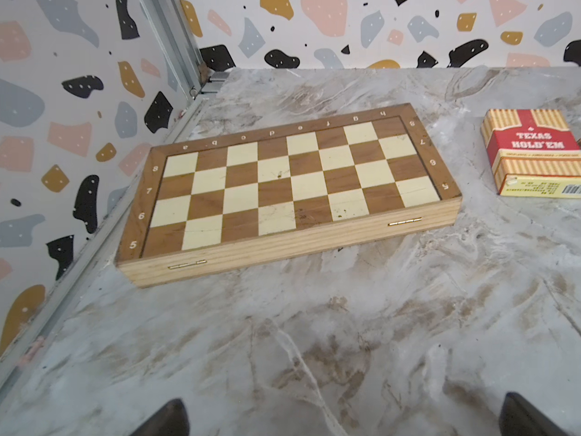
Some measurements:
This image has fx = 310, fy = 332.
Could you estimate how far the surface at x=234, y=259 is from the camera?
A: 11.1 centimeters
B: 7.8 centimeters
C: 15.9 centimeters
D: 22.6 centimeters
D
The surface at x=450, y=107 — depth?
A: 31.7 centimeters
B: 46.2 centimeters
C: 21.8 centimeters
A
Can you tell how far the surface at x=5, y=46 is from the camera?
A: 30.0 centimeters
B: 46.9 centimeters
A
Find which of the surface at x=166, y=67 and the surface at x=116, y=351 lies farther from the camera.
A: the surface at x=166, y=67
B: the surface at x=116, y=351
A
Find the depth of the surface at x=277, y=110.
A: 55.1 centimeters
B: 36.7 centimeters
B
